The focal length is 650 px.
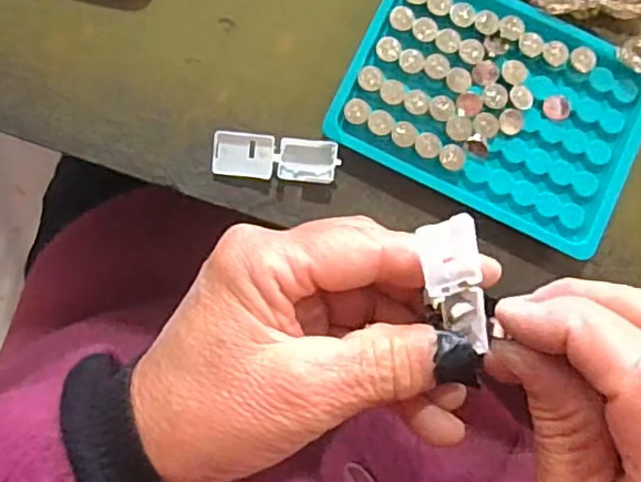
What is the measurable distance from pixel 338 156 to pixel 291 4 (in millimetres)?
78

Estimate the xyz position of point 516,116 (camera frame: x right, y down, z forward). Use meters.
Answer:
(0.087, -0.056, 0.290)

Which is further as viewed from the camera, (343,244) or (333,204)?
(333,204)

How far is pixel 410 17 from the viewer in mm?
285

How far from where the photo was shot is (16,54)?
0.284 meters

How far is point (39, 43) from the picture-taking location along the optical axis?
285 millimetres

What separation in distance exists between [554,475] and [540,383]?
0.028 metres

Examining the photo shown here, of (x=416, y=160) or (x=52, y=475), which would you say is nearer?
(x=52, y=475)

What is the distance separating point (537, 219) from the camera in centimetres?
29.7

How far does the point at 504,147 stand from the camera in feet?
0.961

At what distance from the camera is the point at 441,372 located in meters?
0.229

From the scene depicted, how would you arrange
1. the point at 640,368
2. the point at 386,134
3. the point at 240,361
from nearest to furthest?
the point at 640,368 → the point at 240,361 → the point at 386,134

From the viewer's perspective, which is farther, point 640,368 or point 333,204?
point 333,204

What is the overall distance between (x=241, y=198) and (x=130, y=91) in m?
0.072

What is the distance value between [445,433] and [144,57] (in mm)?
203

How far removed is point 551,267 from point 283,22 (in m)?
0.167

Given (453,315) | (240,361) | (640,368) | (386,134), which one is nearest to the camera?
(640,368)

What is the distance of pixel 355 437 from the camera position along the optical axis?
35.4 cm

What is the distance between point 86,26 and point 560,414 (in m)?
0.249

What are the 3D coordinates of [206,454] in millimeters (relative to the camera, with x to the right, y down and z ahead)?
(-36, 65, 209)

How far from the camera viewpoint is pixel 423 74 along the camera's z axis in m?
0.287

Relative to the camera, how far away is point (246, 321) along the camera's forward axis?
0.697 ft

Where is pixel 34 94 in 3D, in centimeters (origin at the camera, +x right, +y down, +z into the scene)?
(-13.2, -6.7, 28.5)
